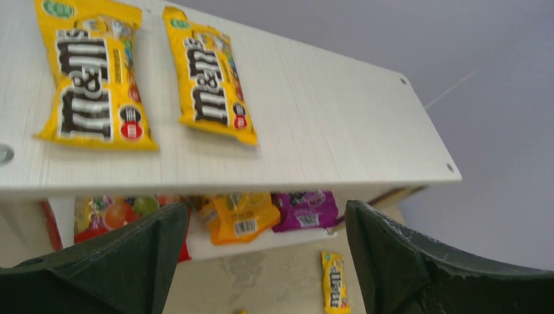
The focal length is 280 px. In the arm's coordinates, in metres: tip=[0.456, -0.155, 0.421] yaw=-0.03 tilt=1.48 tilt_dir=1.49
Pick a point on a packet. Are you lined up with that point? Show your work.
Packet: pixel (214, 111)
Going straight down, the gripper lands at: (231, 240)
Offset right in the picture: about -0.031 m
Offset up in the picture: about 0.082 m
Picture right, in the arm's axes = (cos(yaw), sin(yaw)) = (cos(-0.03), sin(-0.03)) = (1.000, -0.030)
Picture up, in the arm's axes = (-sin(yaw), cos(yaw)) = (0.030, 1.000)
Move = offset right * picture right + offset up * picture up = -0.031 * (1.000, -0.030) + 0.082 * (0.030, 1.000) = (-0.029, 0.083) m
Goal = tip + move = (0.456, -0.155) + (-0.029, 0.083) = (0.427, -0.072) m
Distance to move = sqrt((-0.029)^2 + 0.083^2) = 0.088 m
Lined up (within 0.02 m)? 0.088 >= 0.02, so no
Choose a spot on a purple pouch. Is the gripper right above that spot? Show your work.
Purple pouch: pixel (308, 209)
Going straight down, the gripper lands at: (231, 240)
Offset right in the picture: about 0.222 m
Offset up in the picture: about 0.177 m
Picture right, in the arm's axes = (cos(yaw), sin(yaw)) = (cos(-0.03), sin(-0.03)) = (1.000, -0.030)
Picture up, in the arm's axes = (-sin(yaw), cos(yaw)) = (0.030, 1.000)
Move = offset right * picture right + offset up * picture up = 0.222 * (1.000, -0.030) + 0.177 * (0.030, 1.000) = (0.227, 0.170) m
Goal = tip + move = (0.456, -0.155) + (0.227, 0.170) = (0.683, 0.015) m
Distance to move = sqrt(0.227^2 + 0.170^2) = 0.284 m
Lined up (within 0.02 m)? 0.284 >= 0.02, so no
